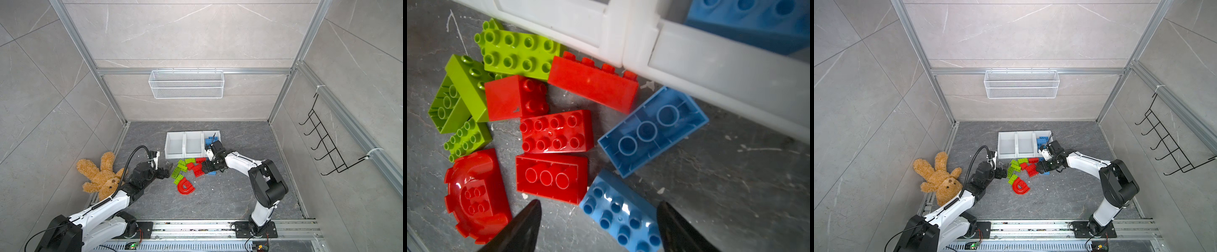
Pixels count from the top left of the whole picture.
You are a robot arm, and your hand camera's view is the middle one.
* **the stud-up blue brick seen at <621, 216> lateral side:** right
